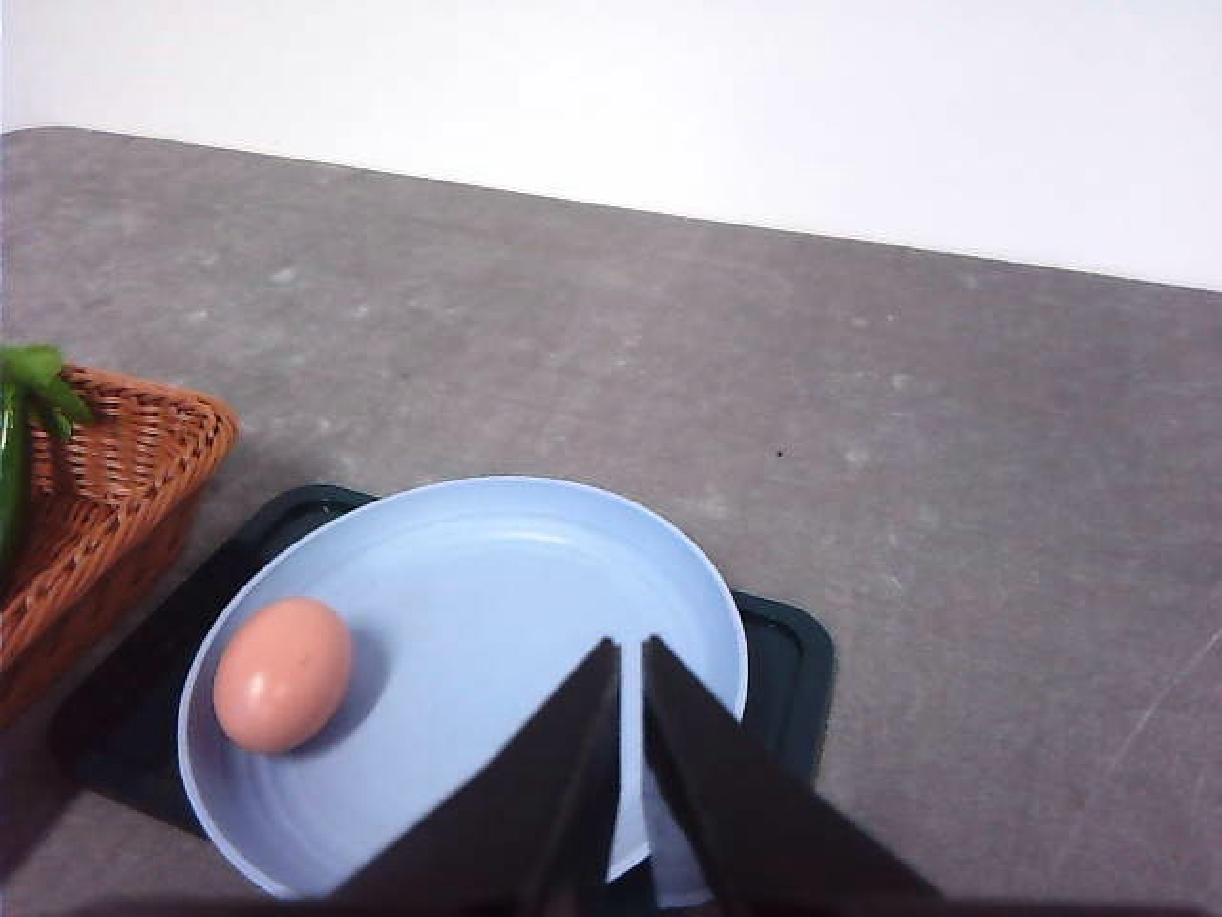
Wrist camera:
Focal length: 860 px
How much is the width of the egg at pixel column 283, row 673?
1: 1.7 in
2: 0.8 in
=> 1
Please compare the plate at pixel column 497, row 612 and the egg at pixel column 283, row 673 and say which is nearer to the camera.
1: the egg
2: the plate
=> 1
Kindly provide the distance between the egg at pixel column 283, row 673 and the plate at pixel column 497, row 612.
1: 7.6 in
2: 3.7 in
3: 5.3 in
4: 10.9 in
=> 2
